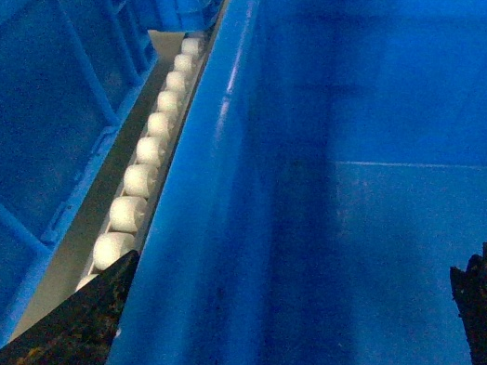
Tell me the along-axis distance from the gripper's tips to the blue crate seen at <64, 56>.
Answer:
The blue crate seen at <64, 56>: 23.4 centimetres.
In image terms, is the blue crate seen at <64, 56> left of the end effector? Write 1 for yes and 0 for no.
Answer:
1
